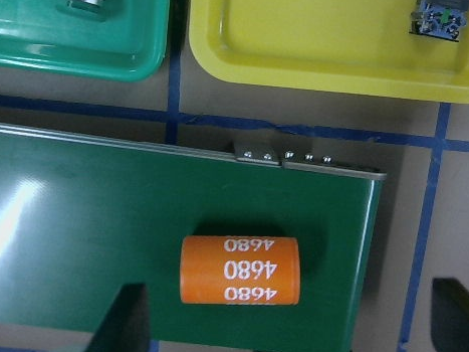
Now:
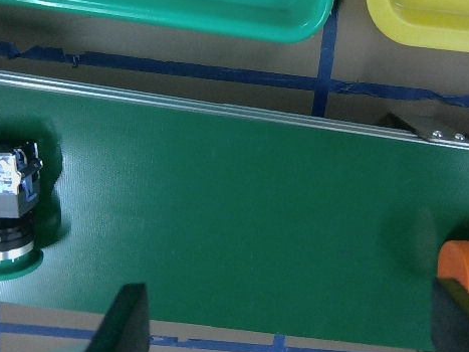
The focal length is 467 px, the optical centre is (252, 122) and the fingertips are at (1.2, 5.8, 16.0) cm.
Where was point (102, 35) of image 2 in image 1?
out of view
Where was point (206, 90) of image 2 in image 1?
[69, 122]
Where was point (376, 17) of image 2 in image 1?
[199, 59]
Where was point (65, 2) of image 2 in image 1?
out of view
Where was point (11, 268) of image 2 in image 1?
out of view
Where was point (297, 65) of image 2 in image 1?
[149, 101]
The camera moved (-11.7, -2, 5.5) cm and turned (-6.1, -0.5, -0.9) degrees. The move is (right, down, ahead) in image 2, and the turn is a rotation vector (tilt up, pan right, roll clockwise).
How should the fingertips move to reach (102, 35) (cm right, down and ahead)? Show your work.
Match in image 1: out of view, so can't triangulate
Depth by eye ~ 33.2 cm
Right of the camera = (x - centre x) * depth / focal length = (102 - 252) * 33.2 / 467 = -10.7 cm
Down from the camera = (y - centre y) * depth / focal length = (35 - 122) * 33.2 / 467 = -6.2 cm
Offset = (right, down, depth) - fingertips = (-10.7, -6.2, 33.2) - (1.2, 5.8, 16.0) = (-11.9, -12.0, 17.2) cm
Between the fingers? no
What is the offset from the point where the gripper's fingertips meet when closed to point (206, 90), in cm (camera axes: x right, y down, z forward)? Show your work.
Match in image 1: (69, 122)
Lens distortion: small
Without the rotation = (69, 122) rotated by (6.1, 0.5, 0.9) degrees = (73, 69)
Shift in x = 73 - 206 = -133 px
Pixels from centre = 73 - 252 = -179 px
Depth = (focal length * move right - pixels from centre * move ahead) / shift = (467 * (-11.7) - (-179) * 5.5) / (-133) = (-5463.9 - (-984.5)) / (-133) = -4479.4 / (-133) = 33.7 cm
Right of the camera = (x - centre x) * depth / focal length = (206 - 252) * 33.7 / 467 = -3.3 cm
Down from the camera = (y - centre y) * depth / focal length = (90 - 122) * 33.7 / 467 = -2.3 cm
Offset = (right, down, depth) - fingertips = (-3.3, -2.3, 33.7) - (1.2, 5.8, 16.0) = (-4.5, -8.1, 17.7) cm
Between the fingers? no
